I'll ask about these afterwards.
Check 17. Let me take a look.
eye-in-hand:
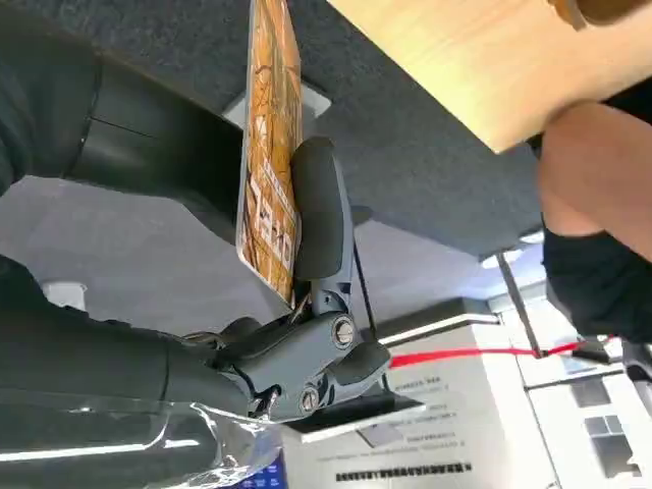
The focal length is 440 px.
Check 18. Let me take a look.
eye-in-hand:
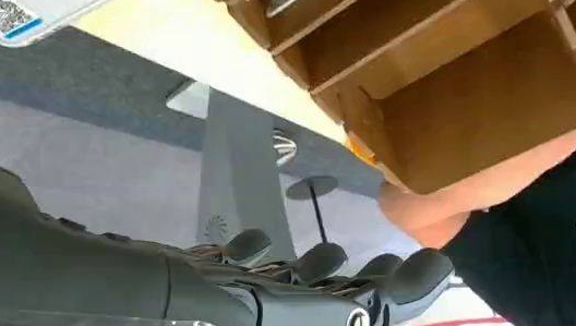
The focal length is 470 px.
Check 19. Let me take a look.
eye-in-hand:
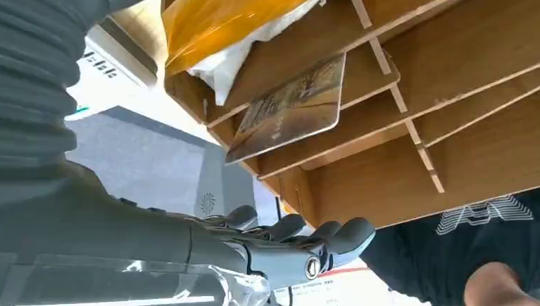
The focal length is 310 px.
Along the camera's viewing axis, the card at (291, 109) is thirteen centimetres out.
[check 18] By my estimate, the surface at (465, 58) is twenty-four centimetres from the camera.
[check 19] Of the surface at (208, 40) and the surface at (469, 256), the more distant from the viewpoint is the surface at (469, 256).
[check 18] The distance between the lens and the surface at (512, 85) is twenty-two centimetres.
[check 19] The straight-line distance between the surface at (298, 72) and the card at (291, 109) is three centimetres.
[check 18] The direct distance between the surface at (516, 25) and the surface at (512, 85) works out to three centimetres.
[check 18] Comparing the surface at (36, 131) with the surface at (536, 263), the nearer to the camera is the surface at (536, 263).
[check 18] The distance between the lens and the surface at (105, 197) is two hundred fifteen centimetres.
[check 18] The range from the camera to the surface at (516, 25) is twenty-three centimetres.
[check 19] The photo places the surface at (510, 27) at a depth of fourteen centimetres.
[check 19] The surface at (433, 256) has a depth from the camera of seventy-one centimetres.
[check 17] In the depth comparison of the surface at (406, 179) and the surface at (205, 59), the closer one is the surface at (205, 59).
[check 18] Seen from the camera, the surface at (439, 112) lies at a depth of twenty-four centimetres.
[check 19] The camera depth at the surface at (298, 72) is fifteen centimetres.
